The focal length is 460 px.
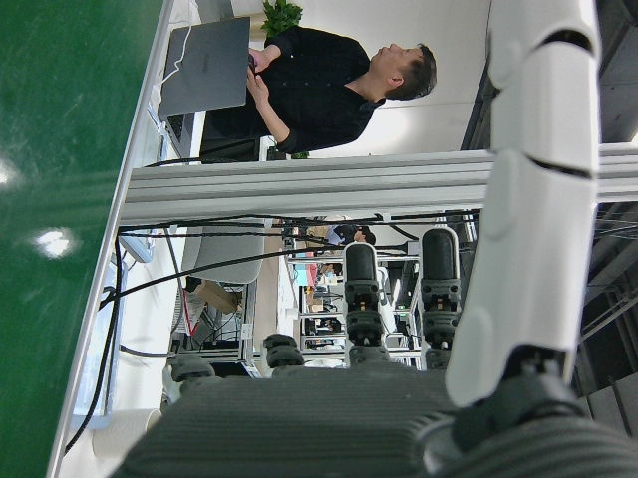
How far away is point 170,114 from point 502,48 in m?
1.103

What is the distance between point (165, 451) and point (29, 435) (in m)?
0.194

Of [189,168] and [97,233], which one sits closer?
[97,233]

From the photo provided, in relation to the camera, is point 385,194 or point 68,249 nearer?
point 68,249

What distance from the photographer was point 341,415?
0.271 ft

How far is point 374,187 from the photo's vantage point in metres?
0.480

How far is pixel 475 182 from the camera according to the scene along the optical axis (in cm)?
47.1

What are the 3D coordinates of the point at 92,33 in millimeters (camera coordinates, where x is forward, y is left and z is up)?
(297, 147, 135)

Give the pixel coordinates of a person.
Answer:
(329, 84)

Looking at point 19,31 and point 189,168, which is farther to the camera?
point 189,168

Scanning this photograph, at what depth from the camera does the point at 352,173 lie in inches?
18.98

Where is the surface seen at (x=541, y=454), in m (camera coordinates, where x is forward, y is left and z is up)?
(0.060, -0.029, -0.028)

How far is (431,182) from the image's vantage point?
471mm

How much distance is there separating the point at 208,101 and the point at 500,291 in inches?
43.49

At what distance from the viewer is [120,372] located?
848 millimetres

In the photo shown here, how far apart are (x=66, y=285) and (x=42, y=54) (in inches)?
4.90

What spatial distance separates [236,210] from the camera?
478 mm

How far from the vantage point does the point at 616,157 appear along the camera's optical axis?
1.542 ft
